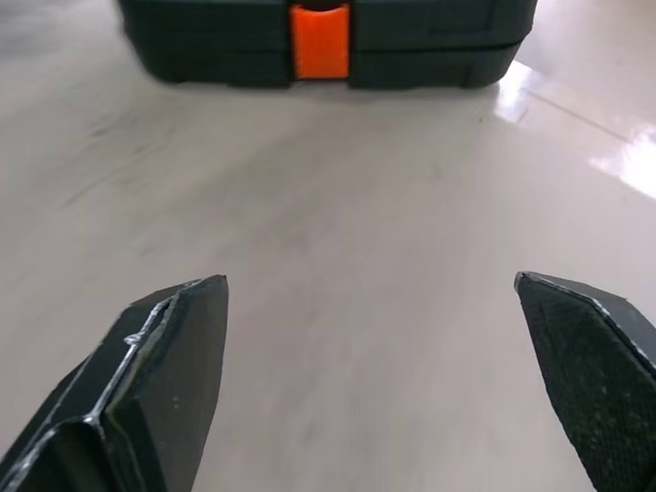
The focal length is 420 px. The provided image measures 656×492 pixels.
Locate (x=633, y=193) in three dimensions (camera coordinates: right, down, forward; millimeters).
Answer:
(152, -26, 208)

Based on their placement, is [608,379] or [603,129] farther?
[603,129]

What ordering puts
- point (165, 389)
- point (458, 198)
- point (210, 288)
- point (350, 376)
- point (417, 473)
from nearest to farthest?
point (165, 389) < point (210, 288) < point (417, 473) < point (350, 376) < point (458, 198)

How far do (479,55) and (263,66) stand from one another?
4.91 inches

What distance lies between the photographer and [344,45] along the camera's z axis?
0.767 ft

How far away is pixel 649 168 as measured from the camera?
0.711 feet

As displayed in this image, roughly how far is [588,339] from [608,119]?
22.0 cm

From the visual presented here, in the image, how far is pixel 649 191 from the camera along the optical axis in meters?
0.21

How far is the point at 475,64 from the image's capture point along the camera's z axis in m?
0.24

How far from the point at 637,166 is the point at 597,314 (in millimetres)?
194

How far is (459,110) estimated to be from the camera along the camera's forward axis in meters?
0.25

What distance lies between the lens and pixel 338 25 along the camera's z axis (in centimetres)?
22.6

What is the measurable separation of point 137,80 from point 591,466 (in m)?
0.30

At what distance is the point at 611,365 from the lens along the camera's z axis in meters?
0.07

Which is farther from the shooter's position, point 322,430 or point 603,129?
point 603,129

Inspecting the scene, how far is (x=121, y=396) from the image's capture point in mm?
56

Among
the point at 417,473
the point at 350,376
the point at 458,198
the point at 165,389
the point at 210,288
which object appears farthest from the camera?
the point at 458,198

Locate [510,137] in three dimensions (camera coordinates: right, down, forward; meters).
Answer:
(0.102, -0.060, 0.233)

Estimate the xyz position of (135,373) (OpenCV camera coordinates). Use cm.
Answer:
(-2.7, 1.8, 6.0)

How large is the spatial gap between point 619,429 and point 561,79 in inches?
10.01

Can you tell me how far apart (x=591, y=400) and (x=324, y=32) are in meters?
0.22

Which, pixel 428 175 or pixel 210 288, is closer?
pixel 210 288

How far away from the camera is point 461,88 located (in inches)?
10.10
